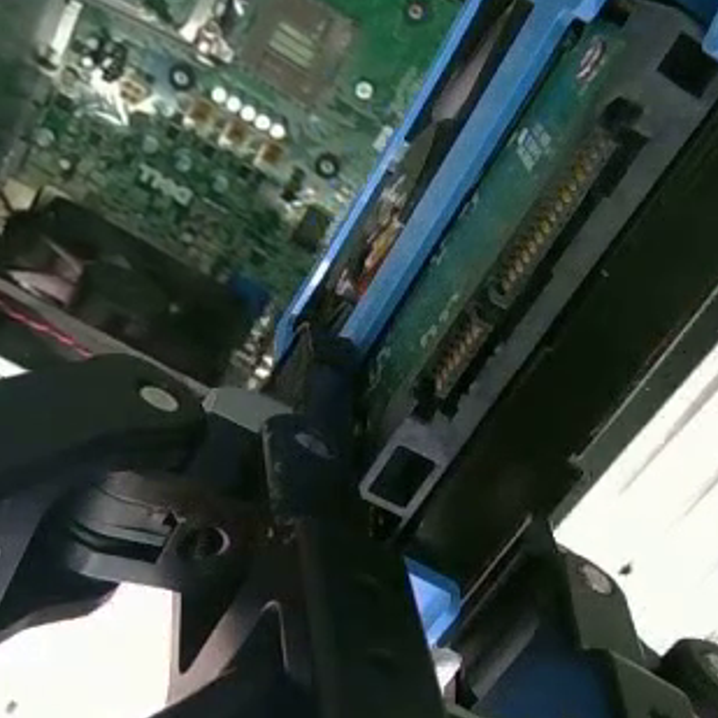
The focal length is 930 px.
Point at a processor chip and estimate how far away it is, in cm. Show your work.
Position in the image: (298, 40)
Edge pixels: (255, 17), (338, 70)
Span in pixels = sqrt((338 - 255)^2 + (70 - 17)^2) = 98 px
Physical span: about 4.1 cm
Distance from the camera = focal length * physical span / span in pixels = 930 * 4.1 / 98 = 38.9 cm
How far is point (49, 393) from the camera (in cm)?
10.0
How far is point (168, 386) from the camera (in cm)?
11.2
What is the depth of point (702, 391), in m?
0.492
